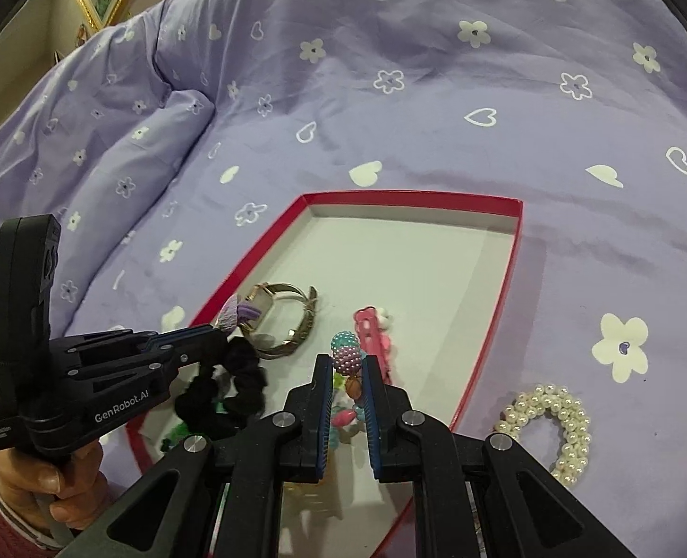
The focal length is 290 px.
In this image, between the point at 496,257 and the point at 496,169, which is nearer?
the point at 496,257

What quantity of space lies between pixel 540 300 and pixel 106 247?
687 millimetres

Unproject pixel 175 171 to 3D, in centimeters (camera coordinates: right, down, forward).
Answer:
(-38.3, -25.0, 55.5)

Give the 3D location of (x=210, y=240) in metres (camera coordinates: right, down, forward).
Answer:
(-0.165, -0.049, 0.332)

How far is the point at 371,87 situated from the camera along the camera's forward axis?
1.094 ft

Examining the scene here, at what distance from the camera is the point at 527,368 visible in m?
0.126

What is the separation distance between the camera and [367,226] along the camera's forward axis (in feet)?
0.824

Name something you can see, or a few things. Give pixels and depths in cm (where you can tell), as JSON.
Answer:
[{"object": "coiled white pearl bracelet", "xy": [549, 417]}, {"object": "black fabric scrunchie", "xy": [224, 388], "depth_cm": 18.9}]

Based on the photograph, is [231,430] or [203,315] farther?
[203,315]

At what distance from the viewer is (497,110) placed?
243mm

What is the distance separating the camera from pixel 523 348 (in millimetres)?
134

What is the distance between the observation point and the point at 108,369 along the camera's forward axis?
0.363 ft

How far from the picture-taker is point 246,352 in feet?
0.620

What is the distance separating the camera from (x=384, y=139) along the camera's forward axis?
30.8 centimetres

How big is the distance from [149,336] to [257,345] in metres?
0.082

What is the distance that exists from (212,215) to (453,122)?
12.85 inches

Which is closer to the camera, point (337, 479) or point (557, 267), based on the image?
point (337, 479)

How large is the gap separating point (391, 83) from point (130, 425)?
1.570ft
